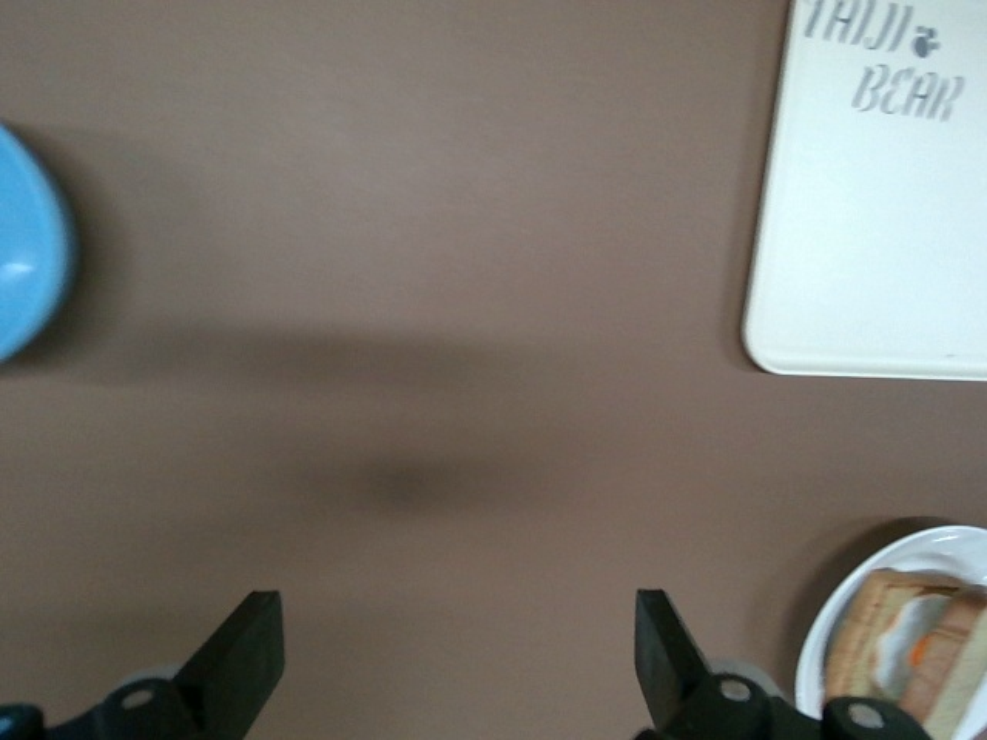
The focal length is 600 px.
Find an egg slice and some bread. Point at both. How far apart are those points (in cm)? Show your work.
Egg slice: pixel (899, 646), depth ≈ 45.2 cm
Bread: pixel (947, 677), depth ≈ 41.4 cm
Gap in the image plane ≈ 0.9 cm
Depth gap = 45.2 - 41.4 = 3.8 cm
Straight-line distance = √(gap in the image plane² + depth gap²) = √(0.9² + 3.8²) = 3.9 cm
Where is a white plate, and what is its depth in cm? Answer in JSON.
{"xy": [953, 551], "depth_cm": 46.8}
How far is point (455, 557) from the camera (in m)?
0.397
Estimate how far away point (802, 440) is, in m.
0.438
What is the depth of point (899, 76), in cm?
39.4
